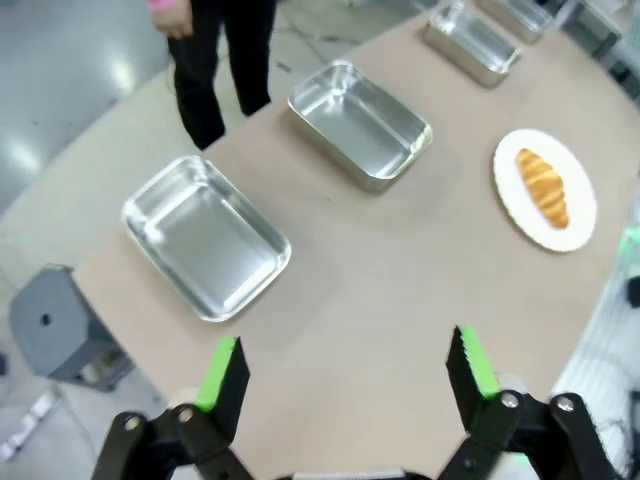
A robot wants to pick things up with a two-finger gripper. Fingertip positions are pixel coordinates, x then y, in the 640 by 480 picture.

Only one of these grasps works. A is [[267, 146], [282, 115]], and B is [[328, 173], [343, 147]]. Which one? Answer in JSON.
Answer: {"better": "B", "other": "slips"}

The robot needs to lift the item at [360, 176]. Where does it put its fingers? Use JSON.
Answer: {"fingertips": [[318, 169], [340, 140]]}

